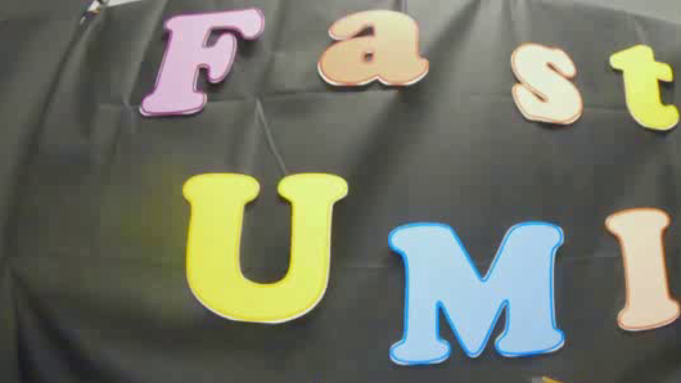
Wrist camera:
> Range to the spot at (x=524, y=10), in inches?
38.3
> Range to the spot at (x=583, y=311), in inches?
28.6
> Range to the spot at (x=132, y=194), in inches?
33.9
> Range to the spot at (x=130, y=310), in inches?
30.2
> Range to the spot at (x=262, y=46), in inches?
39.0
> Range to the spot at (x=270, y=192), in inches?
33.8
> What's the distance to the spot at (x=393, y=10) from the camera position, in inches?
39.4
